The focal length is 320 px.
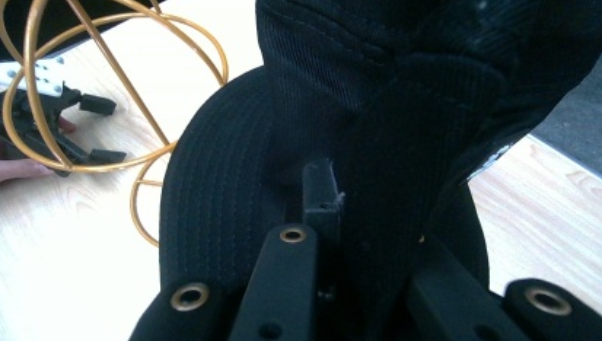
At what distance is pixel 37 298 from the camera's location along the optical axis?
1.093 ft

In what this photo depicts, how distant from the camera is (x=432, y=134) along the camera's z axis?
0.198 ft

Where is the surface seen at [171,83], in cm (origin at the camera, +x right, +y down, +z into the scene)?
(-20.1, -13.4, 48.9)

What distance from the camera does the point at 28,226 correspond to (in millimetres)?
373

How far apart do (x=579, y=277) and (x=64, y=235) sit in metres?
0.573

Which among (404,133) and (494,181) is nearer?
(404,133)

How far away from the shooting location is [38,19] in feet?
0.550

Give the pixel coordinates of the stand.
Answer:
(115,67)

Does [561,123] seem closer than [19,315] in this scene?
No

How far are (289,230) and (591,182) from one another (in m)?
0.481

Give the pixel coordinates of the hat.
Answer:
[400,112]

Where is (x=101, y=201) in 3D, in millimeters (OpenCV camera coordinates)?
(-246, 39, 388)

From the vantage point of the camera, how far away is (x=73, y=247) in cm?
36.0

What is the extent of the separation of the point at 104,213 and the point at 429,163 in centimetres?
41.6

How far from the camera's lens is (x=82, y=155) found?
36.6 centimetres

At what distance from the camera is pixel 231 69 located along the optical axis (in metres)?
0.500

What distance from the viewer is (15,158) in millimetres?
370

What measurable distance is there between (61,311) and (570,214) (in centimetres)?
57.5

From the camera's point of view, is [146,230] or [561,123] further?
[561,123]
